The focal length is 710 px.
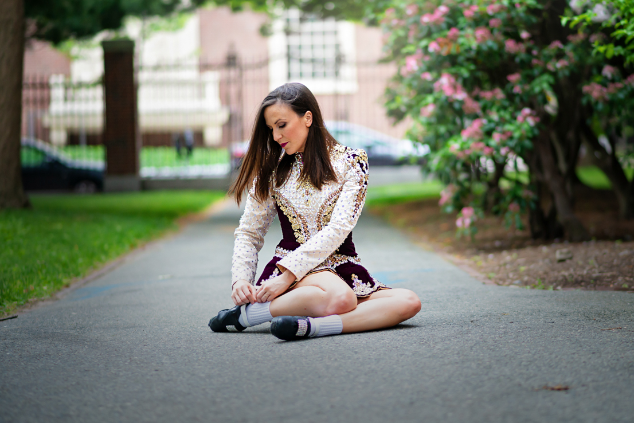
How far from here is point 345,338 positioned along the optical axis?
157 inches

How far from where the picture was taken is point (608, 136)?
30.8ft

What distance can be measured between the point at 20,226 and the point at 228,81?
1130cm

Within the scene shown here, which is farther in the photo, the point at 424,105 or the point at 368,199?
the point at 368,199

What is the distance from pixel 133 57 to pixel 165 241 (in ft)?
36.7

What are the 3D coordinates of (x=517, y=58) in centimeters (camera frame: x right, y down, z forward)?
(212, -162, 751)

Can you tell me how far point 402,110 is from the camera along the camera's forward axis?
1198 centimetres

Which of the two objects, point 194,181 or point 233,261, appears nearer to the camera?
point 233,261

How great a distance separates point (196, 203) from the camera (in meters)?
15.7

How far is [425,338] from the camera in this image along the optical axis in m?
3.97

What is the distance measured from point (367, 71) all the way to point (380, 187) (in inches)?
502

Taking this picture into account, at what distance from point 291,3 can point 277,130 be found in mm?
11445

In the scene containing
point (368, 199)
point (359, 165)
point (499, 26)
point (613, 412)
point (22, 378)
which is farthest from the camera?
point (368, 199)

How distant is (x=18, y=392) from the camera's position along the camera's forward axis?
10.5 ft

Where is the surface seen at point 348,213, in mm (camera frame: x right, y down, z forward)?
(178, 11, 4054)

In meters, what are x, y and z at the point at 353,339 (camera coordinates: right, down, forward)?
(0.21, 0.71, 3.97)

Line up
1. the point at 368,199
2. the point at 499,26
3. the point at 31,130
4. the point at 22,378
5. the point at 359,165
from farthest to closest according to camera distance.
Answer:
the point at 31,130 → the point at 368,199 → the point at 499,26 → the point at 359,165 → the point at 22,378

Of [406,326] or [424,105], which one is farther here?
[424,105]

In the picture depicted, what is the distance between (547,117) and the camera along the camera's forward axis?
8.17m

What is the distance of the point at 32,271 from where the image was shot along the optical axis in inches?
258

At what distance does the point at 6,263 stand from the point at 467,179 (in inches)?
203

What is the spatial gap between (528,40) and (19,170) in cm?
811

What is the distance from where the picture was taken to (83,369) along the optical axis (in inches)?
140
